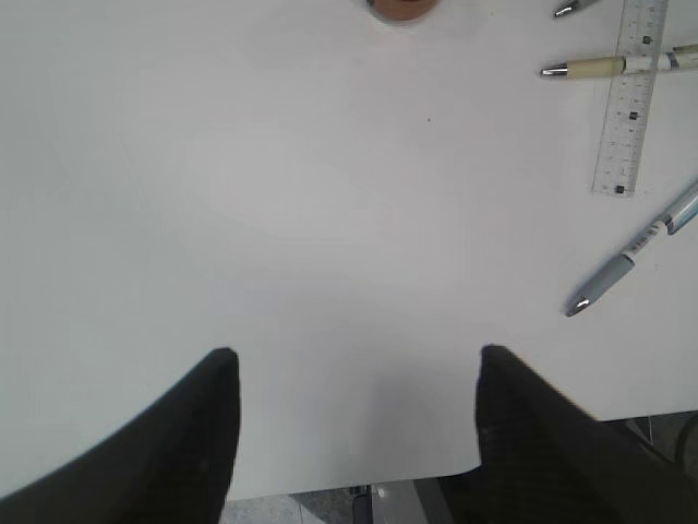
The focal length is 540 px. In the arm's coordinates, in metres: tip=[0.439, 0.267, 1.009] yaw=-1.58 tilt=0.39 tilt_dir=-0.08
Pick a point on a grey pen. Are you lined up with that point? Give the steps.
Grey pen: pixel (677, 215)
Where the gripper would land: (344, 298)
Error right in the image ≈ 0.221 m
Error up in the image ≈ 0.057 m
Image right, in the arm's axes = (cos(yaw), sin(yaw)) = (cos(-1.58), sin(-1.58)) = (-0.009, -1.000)
Image up, in the arm's axes = (-sin(yaw), cos(yaw)) = (1.000, -0.009)
Move = error right · image right + error up · image up = 0.221 · (-0.009, -1.000) + 0.057 · (1.000, -0.009) = (0.055, -0.222) m
Goal = tip + move = (0.439, 0.267) + (0.055, -0.222) = (0.494, 0.045) m
Length of the move = √(0.055² + (-0.222)²) = 0.229 m
Lined up (within 0.02 m)? 0.229 ≥ 0.02, so no
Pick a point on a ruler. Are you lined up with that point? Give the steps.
Ruler: pixel (644, 16)
Where the gripper would land: (344, 298)
Error right in the image ≈ 0.201 m
Error up in the image ≈ 0.192 m
Image right, in the arm's axes = (cos(yaw), sin(yaw)) = (cos(-1.58), sin(-1.58)) = (-0.009, -1.000)
Image up, in the arm's axes = (-sin(yaw), cos(yaw)) = (1.000, -0.009)
Move = error right · image right + error up · image up = 0.201 · (-0.009, -1.000) + 0.192 · (1.000, -0.009) = (0.190, -0.203) m
Goal = tip + move = (0.439, 0.267) + (0.190, -0.203) = (0.629, 0.064) m
Length of the move = √(0.190² + (-0.203)²) = 0.278 m
Lined up (within 0.02 m)? 0.278 ≥ 0.02, so no
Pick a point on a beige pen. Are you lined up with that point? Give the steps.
Beige pen: pixel (682, 59)
Where the gripper would land: (344, 298)
Error right in the image ≈ 0.226 m
Error up in the image ≈ 0.162 m
Image right, in the arm's axes = (cos(yaw), sin(yaw)) = (cos(-1.58), sin(-1.58)) = (-0.009, -1.000)
Image up, in the arm's axes = (-sin(yaw), cos(yaw)) = (1.000, -0.009)
Move = error right · image right + error up · image up = 0.226 · (-0.009, -1.000) + 0.162 · (1.000, -0.009) = (0.160, -0.227) m
Goal = tip + move = (0.439, 0.267) + (0.160, -0.227) = (0.599, 0.040) m
Length of the move = √(0.160² + (-0.227)²) = 0.278 m
Lined up (within 0.02 m)? 0.278 ≥ 0.02, so no
